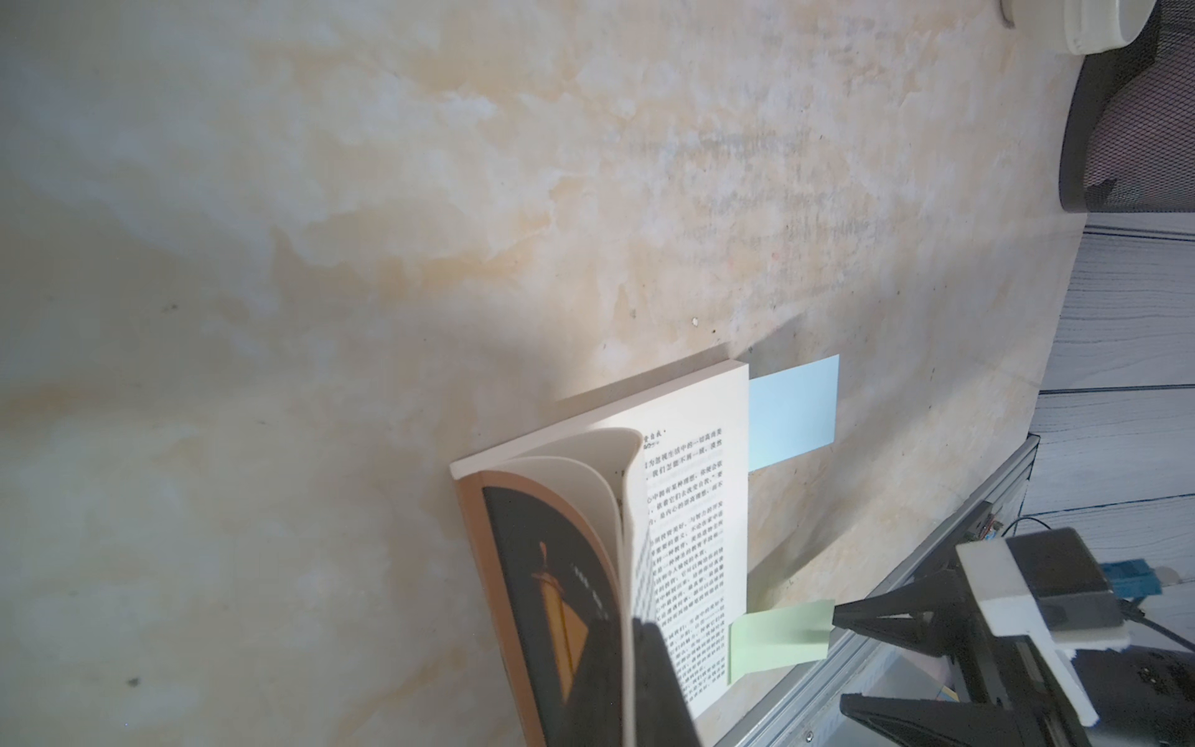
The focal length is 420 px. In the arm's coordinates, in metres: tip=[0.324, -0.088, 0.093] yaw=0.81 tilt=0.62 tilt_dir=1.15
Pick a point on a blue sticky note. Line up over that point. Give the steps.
Blue sticky note: at (792, 411)
Spot straight below the gripper: (506, 499)
Error right in the image ~ 0.188 m
Error up in the image ~ -0.010 m (measured in the arm's xy plane; from this camera angle, the point appears above the landing spot)
Image right, in the arm's axes = (cos(yaw), sin(yaw)) = (cos(0.81), sin(0.81)) = (0.689, 0.724)
Image up, in the arm's axes = (-sin(yaw), cos(yaw)) = (-0.724, 0.689)
Move = error right * image right + error up * image up = 0.188 * (0.689, 0.724) + (-0.010) * (-0.724, 0.689) = (0.137, 0.129) m
Target = tip + move = (0.324, -0.088) + (0.137, 0.129) = (0.461, 0.041) m
Length of the move = sqrt(0.137**2 + 0.129**2) = 0.188 m
Lined up before the move (within 0.02 m)? 0.188 >= 0.02, so no
